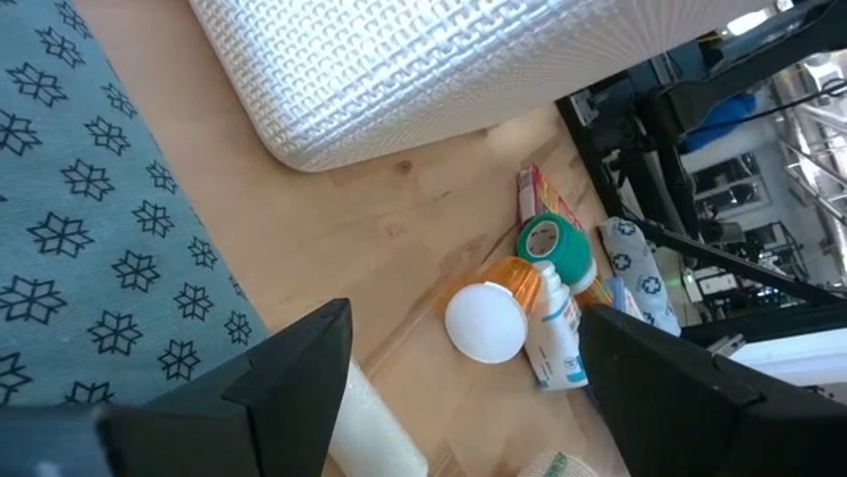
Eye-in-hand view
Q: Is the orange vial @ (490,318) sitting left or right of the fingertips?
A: Easy: right.
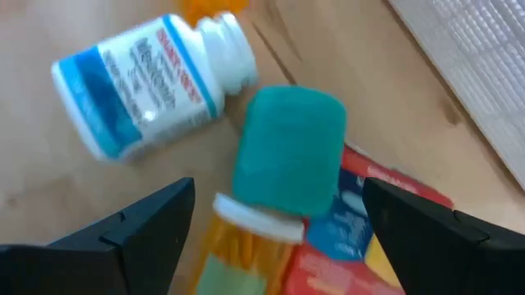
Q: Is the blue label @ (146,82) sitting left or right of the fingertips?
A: Easy: left.
